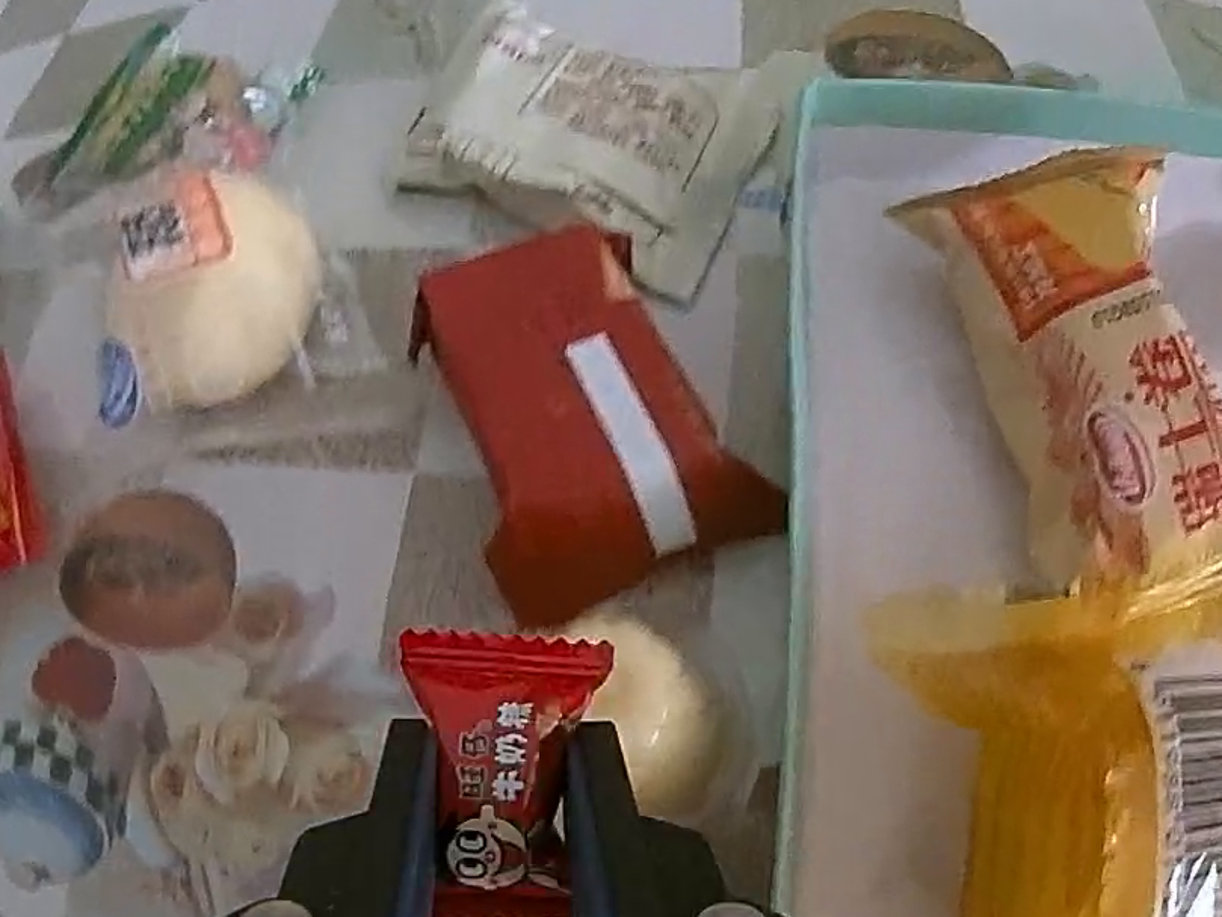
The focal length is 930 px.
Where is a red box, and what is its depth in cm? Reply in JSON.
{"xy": [588, 422], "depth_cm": 17.1}
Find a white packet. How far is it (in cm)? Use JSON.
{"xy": [603, 135], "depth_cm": 20.7}
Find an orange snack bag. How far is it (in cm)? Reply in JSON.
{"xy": [1117, 376], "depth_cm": 13.4}
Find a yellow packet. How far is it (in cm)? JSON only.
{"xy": [1079, 815], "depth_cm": 10.7}
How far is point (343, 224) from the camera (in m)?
0.239
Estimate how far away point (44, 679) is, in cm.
21.1
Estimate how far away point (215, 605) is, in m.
0.207
